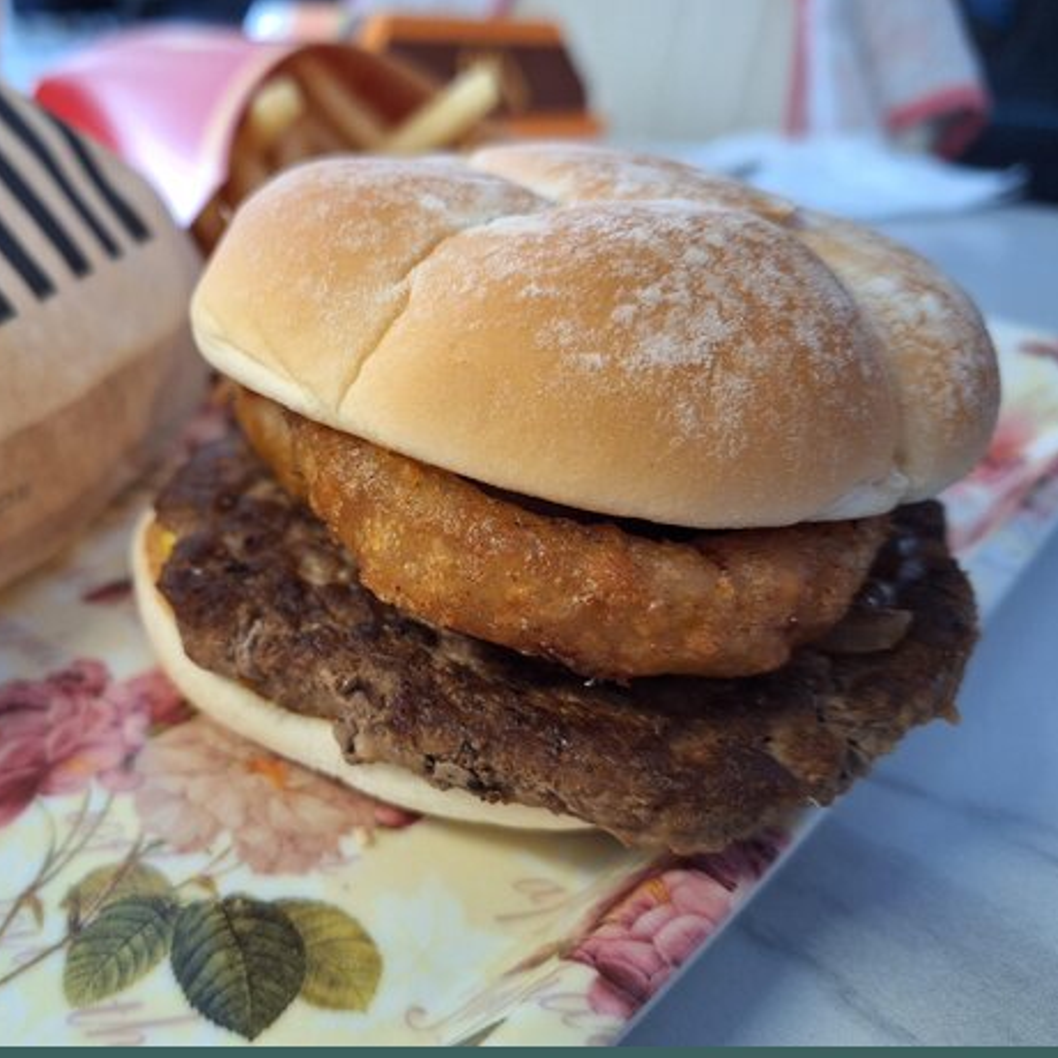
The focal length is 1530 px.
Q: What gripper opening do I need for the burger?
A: approx. 9.9 centimetres
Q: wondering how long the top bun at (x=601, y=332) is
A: approx. 10.2 centimetres
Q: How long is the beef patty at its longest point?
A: approx. 10.4 centimetres
